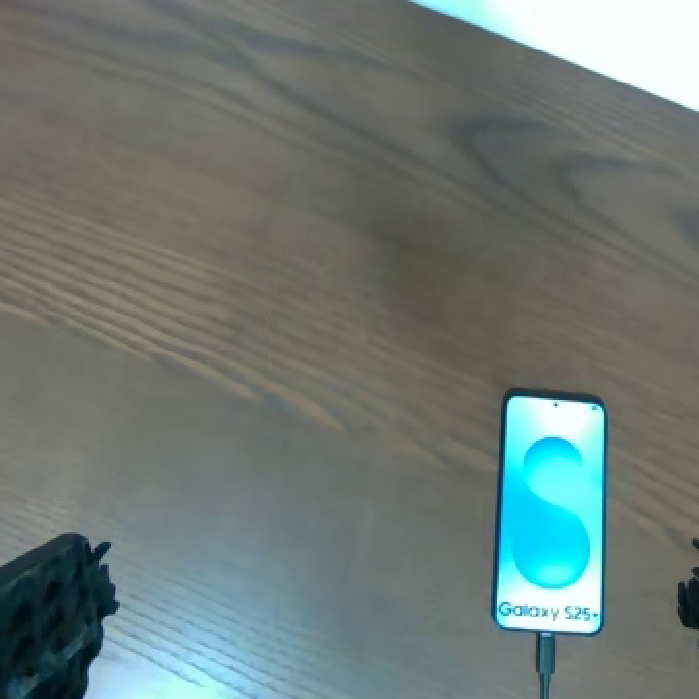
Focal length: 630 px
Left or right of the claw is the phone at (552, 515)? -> To bring the tool in line with the phone at (552, 515), nudge it right.
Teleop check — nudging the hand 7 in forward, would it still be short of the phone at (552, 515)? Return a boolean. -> True
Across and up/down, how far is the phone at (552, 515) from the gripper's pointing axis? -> The alignment correction needed for the phone at (552, 515) in the end effector's frame is 4.3 in to the right and 8.7 in down.
